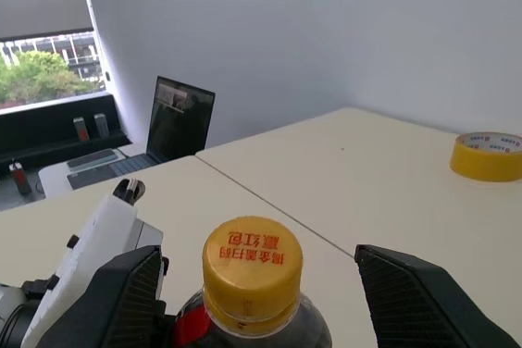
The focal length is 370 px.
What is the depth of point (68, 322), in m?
0.065
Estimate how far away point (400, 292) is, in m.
0.080
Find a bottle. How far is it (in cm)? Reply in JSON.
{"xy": [251, 340], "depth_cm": 10.3}
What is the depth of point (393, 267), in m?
0.083
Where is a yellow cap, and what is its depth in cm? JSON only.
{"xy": [251, 254], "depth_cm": 9.0}
